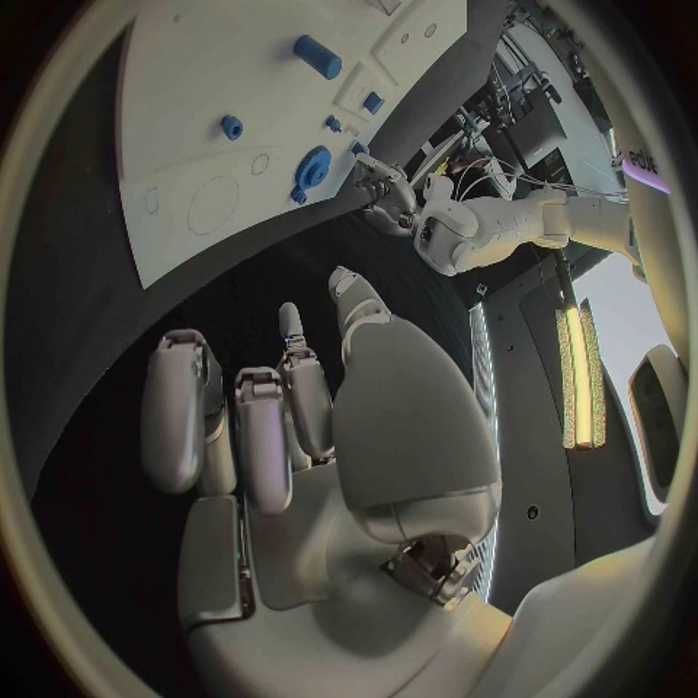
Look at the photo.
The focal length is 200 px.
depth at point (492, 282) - 2137mm
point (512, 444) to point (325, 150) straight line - 1639mm
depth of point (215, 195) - 149mm
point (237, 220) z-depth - 209mm
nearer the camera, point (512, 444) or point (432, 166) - point (512, 444)
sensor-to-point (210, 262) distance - 231mm
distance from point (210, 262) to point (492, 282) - 2976mm
